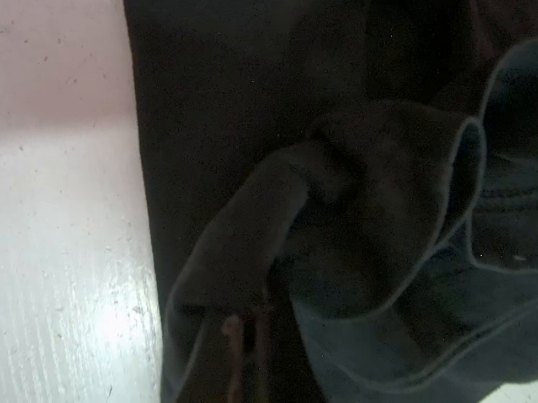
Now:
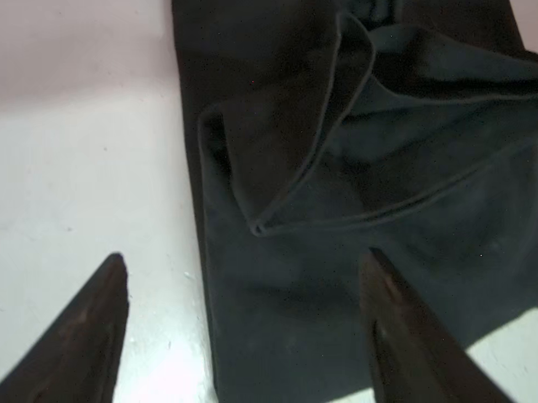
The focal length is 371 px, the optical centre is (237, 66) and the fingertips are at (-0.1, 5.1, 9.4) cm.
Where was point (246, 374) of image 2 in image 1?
out of view
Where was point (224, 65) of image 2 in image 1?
[200, 43]
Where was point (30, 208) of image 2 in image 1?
out of view
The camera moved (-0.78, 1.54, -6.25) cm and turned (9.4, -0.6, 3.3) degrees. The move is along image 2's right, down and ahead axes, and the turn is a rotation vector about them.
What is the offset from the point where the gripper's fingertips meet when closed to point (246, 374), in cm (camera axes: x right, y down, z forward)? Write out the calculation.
Match in image 1: out of view, so can't triangulate
Depth ≈ 18.3 cm
Right of the camera ≈ 0.4 cm
Down from the camera ≈ 14.2 cm
Offset = (right, down, depth) - fingertips = (0.4, 14.2, 18.3) - (-0.1, 5.1, 9.4) = (0.5, 9.1, 8.9) cm
Between the fingers? no
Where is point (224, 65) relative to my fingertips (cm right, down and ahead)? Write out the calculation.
Match in image 1: (200, 43)
Lens distortion: small
Without the rotation = (200, 43) rotated by (-9.4, 0.6, -3.3) degrees = (204, 106)
Disparity in y = 106 - 65 = 41 px
Pixels from centre = 106 - 66 = 40 px
Depth = (focal length · move down - pixels from centre · move ahead) / disparity = (371 · 1.54 - 40 · (-6.25)) / 41 = (571.34 - (-250)) / 41 = 821.34 / 41 = 20.0 cm
Right of the camera = (x - centre x) · depth / focal length = (224 - 237) · 20.0 / 371 = -0.7 cm
Down from the camera = (y - centre y) · depth / focal length = (65 - 66) · 20.0 / 371 = -0.1 cm
Offset = (right, down, depth) - fingertips = (-0.7, -0.1, 20.0) - (-0.1, 5.1, 9.4) = (-0.6, -5.2, 10.6) cm
Between the fingers? no
